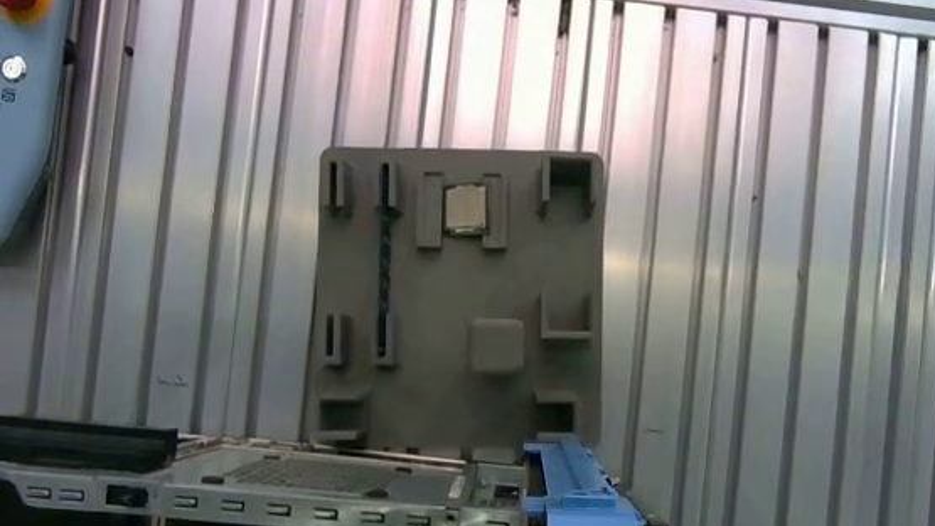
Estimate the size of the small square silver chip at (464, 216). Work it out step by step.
Physical size ≈ 3.6 cm
Edge pixels: (464, 184), (464, 235)
Size in the image = 235 - 184 = 51 px
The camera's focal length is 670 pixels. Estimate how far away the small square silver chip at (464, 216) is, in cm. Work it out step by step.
Distance = focal length × physical size / size in the image = 670 × 3.6 / 51 = 47.3 cm
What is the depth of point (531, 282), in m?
0.489
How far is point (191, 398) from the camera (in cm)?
48.6
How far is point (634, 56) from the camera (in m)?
0.505
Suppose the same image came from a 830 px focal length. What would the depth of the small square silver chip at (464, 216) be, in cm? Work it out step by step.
Distance = focal length × physical size / size in the image = 830 × 3.6 / 51 = 58.6 cm
